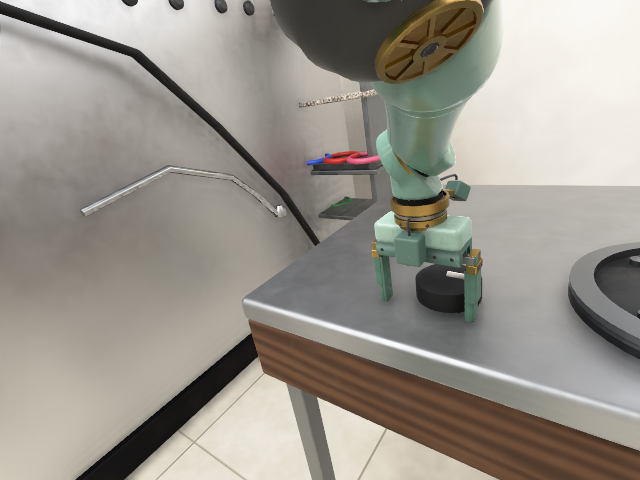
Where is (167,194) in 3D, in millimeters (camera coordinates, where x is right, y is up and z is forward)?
(-547, 163, 1256)

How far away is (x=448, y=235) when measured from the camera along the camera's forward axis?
0.400 meters

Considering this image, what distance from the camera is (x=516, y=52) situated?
212.7 cm

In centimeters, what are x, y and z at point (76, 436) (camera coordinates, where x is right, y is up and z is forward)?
(-76.0, -61.4, 109.4)

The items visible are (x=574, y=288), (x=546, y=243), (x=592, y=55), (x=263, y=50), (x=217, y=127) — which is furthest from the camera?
(x=592, y=55)

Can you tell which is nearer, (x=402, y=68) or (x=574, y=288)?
(x=402, y=68)

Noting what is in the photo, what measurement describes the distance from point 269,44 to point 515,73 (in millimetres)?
1565

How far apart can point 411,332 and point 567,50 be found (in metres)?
2.336

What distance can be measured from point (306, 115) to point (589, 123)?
1.677 m

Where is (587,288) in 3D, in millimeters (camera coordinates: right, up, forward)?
(331, -60, 434)

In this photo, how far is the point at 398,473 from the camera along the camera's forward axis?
107.5 centimetres

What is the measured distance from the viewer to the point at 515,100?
222.8 cm

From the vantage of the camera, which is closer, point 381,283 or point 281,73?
point 381,283

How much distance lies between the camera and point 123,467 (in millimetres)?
1195

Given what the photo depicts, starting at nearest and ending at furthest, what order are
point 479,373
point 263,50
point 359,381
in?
point 479,373 < point 359,381 < point 263,50

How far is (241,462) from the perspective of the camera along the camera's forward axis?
3.916 feet

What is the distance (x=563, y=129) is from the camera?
84.56 inches

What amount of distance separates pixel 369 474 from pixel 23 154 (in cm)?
134.4

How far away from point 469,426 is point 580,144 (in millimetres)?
2350

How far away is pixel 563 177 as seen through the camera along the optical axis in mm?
2248

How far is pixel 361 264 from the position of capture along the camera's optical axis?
0.648m

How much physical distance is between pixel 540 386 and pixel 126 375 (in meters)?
1.268

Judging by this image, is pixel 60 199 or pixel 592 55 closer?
pixel 60 199
